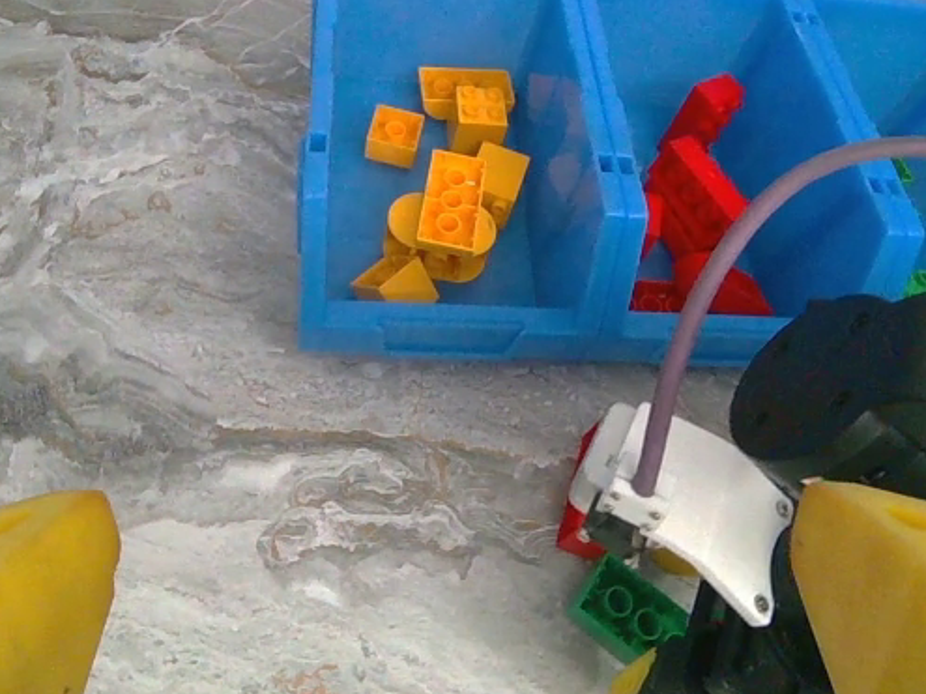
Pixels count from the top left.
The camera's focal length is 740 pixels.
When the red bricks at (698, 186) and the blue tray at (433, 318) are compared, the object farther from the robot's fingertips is the red bricks.
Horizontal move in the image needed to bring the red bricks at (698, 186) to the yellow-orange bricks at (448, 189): left.
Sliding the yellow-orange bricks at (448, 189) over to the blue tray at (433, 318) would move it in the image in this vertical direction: down.
